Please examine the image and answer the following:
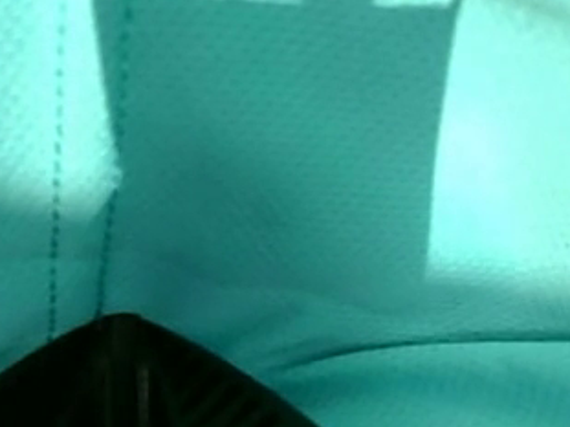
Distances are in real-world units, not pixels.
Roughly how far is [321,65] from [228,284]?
36 mm

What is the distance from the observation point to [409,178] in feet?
0.415

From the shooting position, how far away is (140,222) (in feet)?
0.397

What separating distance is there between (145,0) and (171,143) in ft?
0.066

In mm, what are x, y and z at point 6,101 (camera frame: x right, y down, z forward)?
(-37, -15, 108)

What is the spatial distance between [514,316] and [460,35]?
0.155 feet

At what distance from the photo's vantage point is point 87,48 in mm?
108

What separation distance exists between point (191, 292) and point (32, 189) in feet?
0.097

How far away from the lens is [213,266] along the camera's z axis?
0.127 metres

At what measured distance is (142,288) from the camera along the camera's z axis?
125 mm

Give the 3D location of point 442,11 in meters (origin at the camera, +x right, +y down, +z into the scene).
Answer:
(0.022, -0.028, 0.119)

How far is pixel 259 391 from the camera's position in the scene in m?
0.108

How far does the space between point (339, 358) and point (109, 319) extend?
3.9 cm

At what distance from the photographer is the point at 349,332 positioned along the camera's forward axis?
13.6cm

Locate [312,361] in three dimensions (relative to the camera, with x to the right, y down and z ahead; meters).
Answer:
(0.004, 0.024, 0.137)

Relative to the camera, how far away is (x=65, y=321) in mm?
122

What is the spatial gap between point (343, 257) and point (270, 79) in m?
0.031

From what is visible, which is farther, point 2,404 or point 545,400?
point 545,400

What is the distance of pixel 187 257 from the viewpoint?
0.411ft
